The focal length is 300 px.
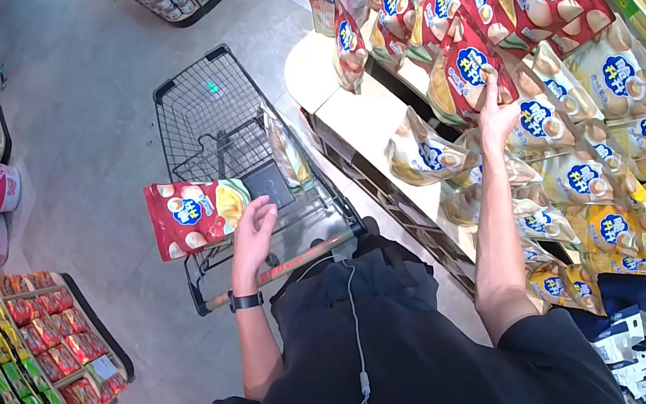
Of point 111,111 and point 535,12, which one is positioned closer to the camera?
point 535,12

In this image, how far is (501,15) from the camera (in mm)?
432

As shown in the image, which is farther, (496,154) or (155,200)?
(155,200)

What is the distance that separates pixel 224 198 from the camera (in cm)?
81.8

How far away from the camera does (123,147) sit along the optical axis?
171.3 cm

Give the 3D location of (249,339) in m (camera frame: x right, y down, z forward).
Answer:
(-0.118, 0.225, 0.446)

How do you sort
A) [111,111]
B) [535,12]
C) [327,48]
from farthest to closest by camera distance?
[111,111] > [327,48] > [535,12]

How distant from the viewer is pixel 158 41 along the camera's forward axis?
1.725m

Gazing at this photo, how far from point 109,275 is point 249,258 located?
1.859 metres

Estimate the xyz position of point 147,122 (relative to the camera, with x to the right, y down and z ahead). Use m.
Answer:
(-1.145, -0.518, 1.682)

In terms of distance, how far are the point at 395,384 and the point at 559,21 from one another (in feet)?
2.072

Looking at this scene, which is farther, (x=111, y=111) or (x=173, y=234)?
(x=111, y=111)

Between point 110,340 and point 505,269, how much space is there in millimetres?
2461

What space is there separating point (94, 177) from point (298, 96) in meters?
1.884

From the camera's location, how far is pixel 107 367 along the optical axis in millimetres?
1455

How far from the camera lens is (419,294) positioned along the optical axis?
1.573 feet

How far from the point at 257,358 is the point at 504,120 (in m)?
0.579

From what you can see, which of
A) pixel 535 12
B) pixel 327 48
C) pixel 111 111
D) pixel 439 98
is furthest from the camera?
pixel 111 111

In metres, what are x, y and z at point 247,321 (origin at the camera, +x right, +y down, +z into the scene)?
(-0.121, 0.195, 0.454)

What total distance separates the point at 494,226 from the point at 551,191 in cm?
34.2

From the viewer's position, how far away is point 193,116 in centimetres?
114.2

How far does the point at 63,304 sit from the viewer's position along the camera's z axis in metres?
1.494

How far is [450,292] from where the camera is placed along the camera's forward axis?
4.882 ft
